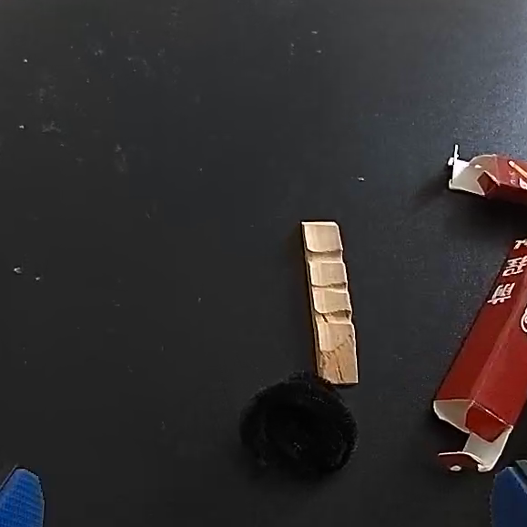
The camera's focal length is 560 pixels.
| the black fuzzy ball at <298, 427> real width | 2.8 centimeters |
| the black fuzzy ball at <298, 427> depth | 14.4 centimeters |
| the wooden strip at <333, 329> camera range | 17.1 centimeters |
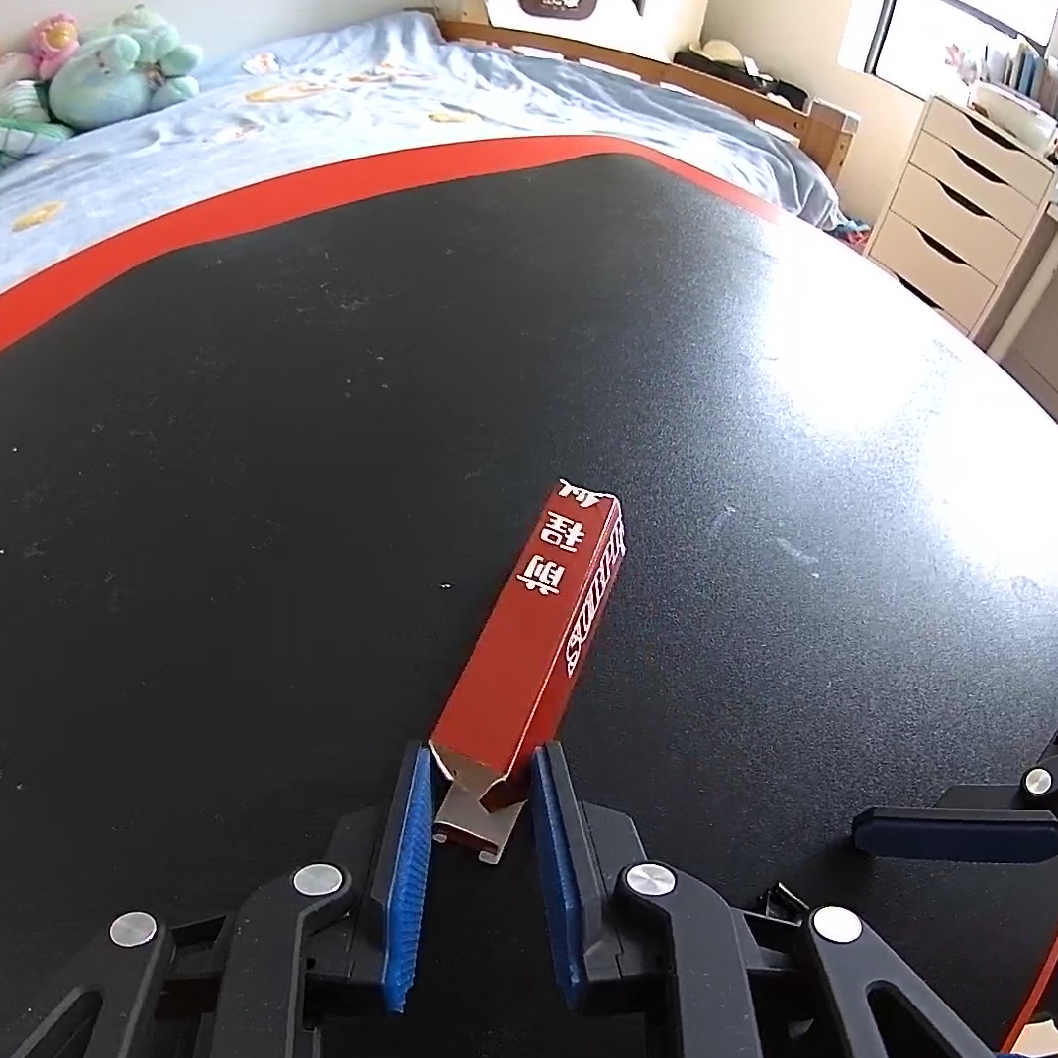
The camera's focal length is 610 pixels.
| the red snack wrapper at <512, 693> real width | 2.3 centimeters |
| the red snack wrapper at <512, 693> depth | 12.1 centimeters |
